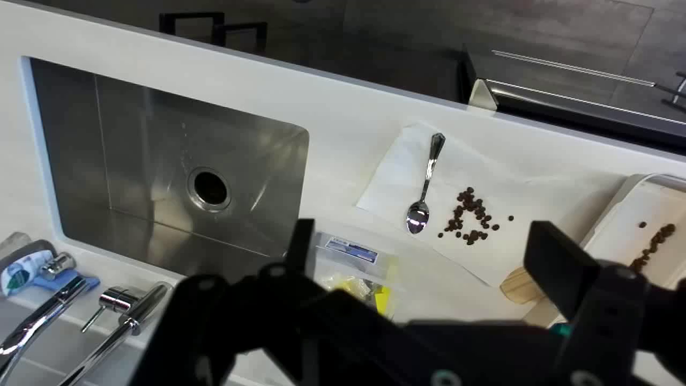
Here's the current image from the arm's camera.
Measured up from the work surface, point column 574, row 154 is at 0 millimeters.
